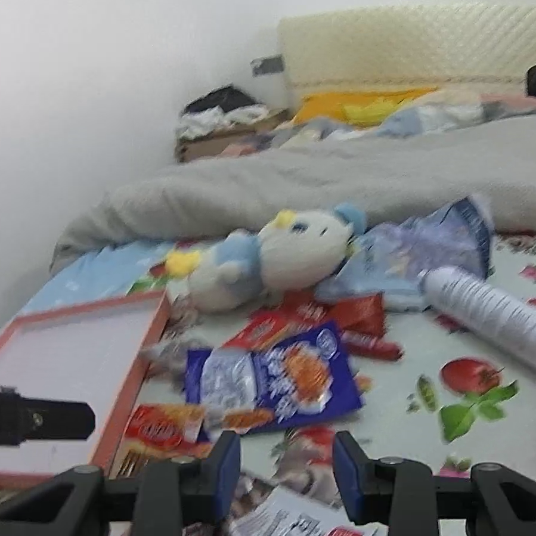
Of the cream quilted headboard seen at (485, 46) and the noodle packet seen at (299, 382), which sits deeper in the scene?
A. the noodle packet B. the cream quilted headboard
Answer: B
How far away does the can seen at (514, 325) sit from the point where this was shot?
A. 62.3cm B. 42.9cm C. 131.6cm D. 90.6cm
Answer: B
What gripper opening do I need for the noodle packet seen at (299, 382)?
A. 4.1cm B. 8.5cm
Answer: B
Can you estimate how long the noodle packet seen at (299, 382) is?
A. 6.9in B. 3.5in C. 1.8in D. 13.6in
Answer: A
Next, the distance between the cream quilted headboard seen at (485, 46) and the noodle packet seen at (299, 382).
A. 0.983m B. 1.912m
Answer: B
